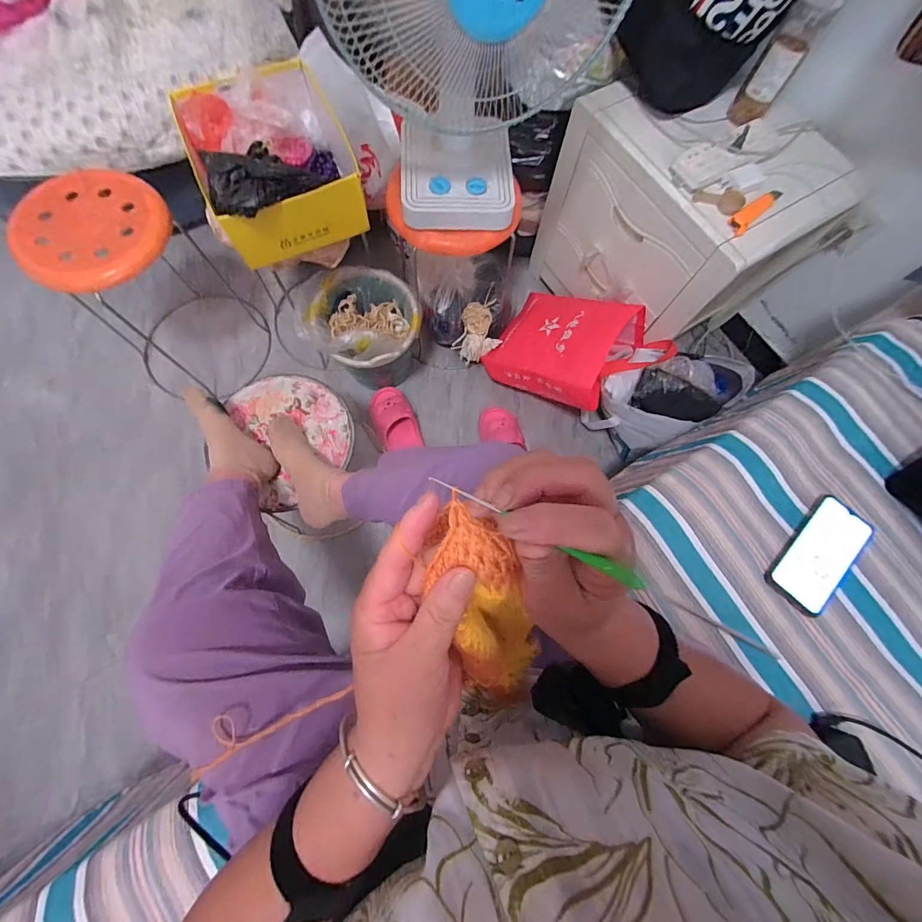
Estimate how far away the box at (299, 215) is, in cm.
70.0
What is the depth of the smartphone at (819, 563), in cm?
53.2
